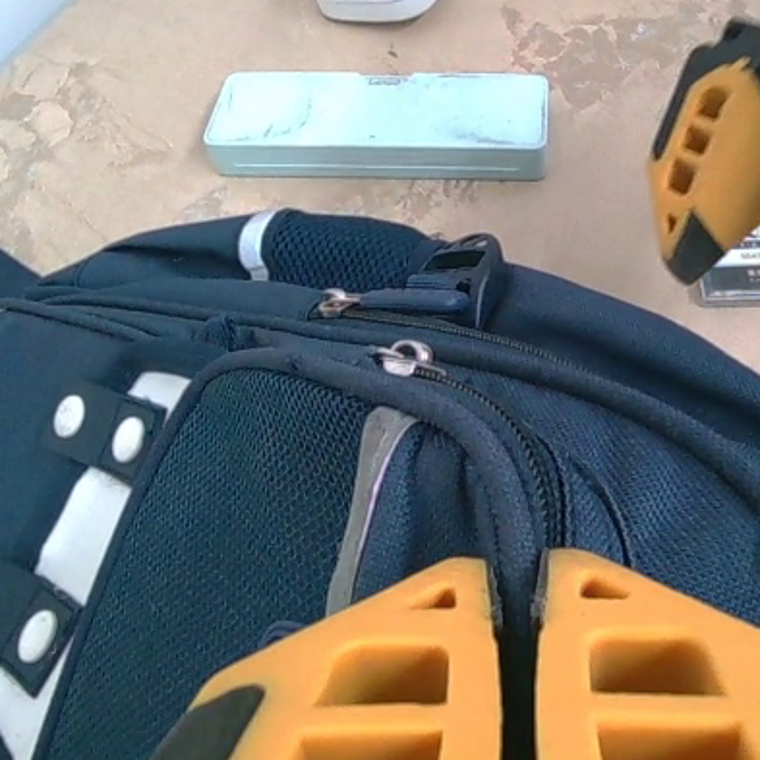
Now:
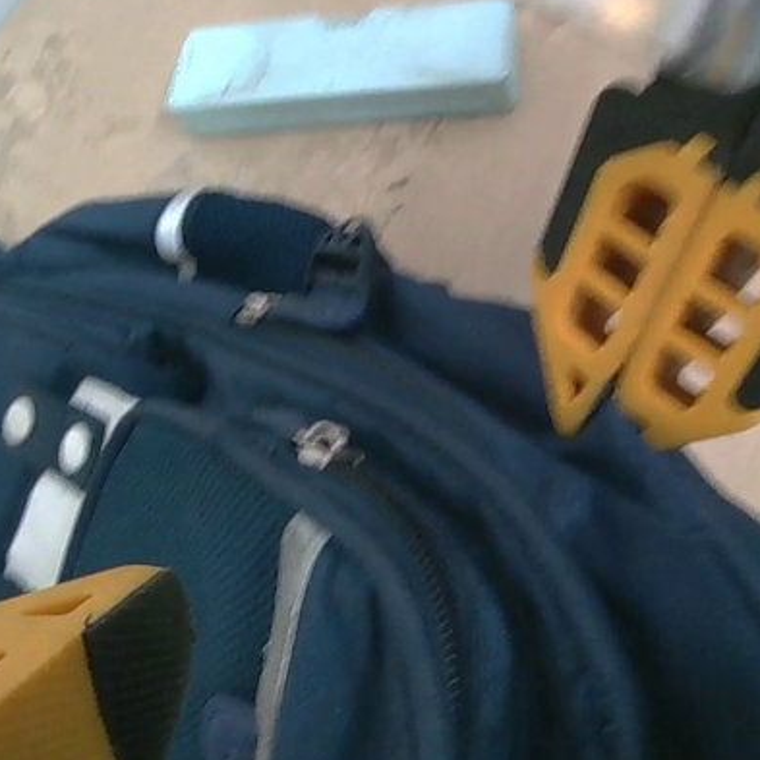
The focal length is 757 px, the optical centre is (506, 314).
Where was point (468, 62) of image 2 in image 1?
[508, 129]
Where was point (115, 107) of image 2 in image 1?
[143, 137]
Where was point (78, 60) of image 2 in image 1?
[105, 90]
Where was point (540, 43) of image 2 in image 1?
[568, 120]
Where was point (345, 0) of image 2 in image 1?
[380, 62]
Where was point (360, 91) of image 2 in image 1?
[402, 146]
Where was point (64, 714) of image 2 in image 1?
on the gripper
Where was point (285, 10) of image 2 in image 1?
[320, 65]
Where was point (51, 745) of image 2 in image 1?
on the gripper
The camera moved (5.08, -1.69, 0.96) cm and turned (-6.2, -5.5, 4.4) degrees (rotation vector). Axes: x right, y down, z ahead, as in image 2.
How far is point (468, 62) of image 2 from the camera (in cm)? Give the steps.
In image 1: (508, 129)
Lens distortion: small
Without the rotation = (508, 129) rotated by (6.2, 5.5, -4.4) degrees = (564, 36)
Parallax in x = 564 - 468 = 96 px
Pixels from centre = 564 - 506 = 58 px
Depth = (focal length * move right - pixels from centre * move ahead) / parallax = (757 * 5.08 - 58 * 0.96) / 96 = (3845.56 - 55.68) / 96 = 3789.88 / 96 = 39.5 cm
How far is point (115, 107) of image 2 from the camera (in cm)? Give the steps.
In image 1: (143, 137)
Lens distortion: small
Without the rotation = (143, 137) rotated by (6.2, 5.5, -4.4) degrees = (204, 83)
Parallax in x = 204 - 115 = 89 px
Pixels from centre = 204 - 506 = -302 px
Depth = (focal length * move right - pixels from centre * move ahead) / parallax = (757 * 5.08 - (-302) * 0.96) / 89 = (3845.56 - (-289.92)) / 89 = 4135.48 / 89 = 46.5 cm
